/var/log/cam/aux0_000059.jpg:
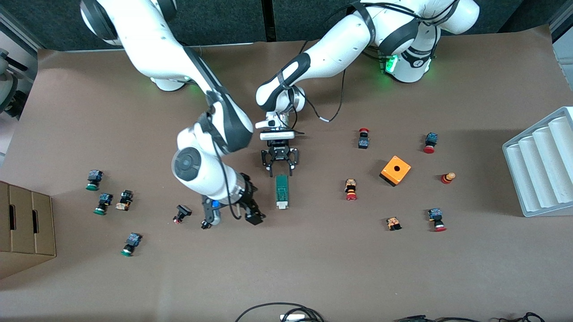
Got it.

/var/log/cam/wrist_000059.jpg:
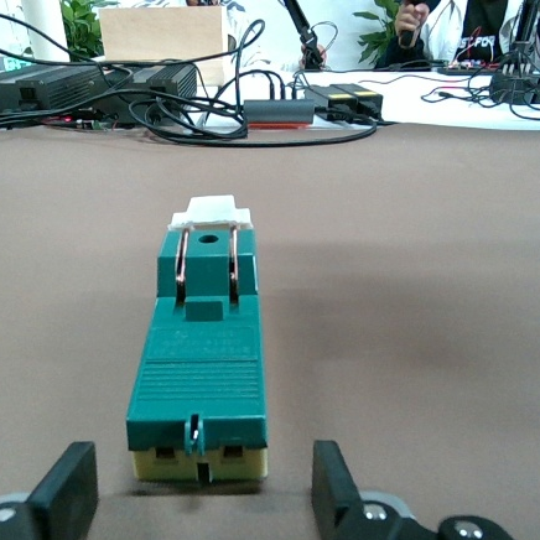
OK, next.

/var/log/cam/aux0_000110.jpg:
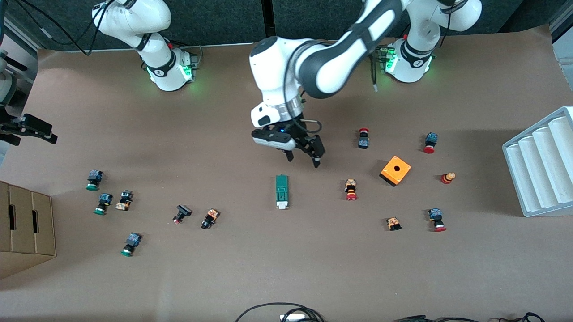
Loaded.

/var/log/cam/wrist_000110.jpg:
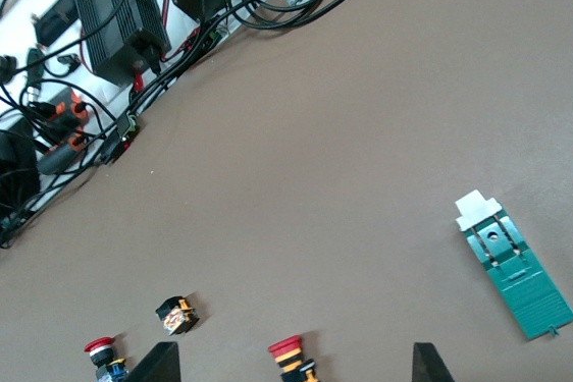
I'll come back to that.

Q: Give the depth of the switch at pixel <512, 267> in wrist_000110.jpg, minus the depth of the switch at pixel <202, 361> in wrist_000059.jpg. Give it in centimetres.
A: 18.1 centimetres
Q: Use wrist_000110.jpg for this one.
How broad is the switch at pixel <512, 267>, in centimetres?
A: 4.2 centimetres
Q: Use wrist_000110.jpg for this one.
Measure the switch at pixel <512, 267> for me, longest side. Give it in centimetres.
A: 14.1 centimetres
